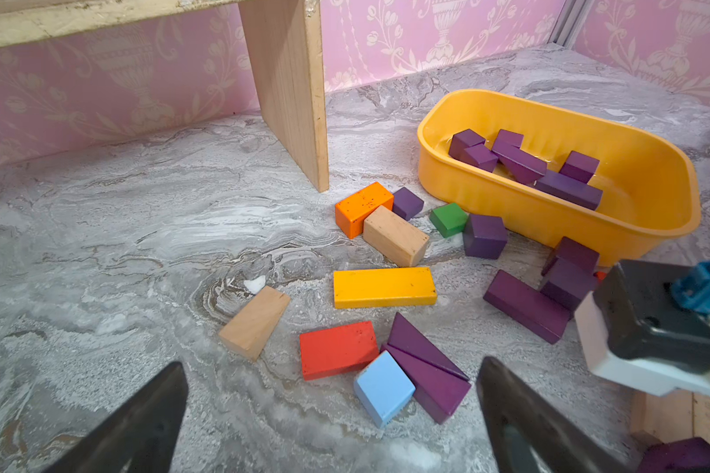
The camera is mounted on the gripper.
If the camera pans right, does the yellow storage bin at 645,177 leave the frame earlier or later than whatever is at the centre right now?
later
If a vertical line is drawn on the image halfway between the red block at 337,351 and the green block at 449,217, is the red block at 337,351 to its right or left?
left
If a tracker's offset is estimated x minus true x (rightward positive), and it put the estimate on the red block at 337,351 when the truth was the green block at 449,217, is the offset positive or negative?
negative
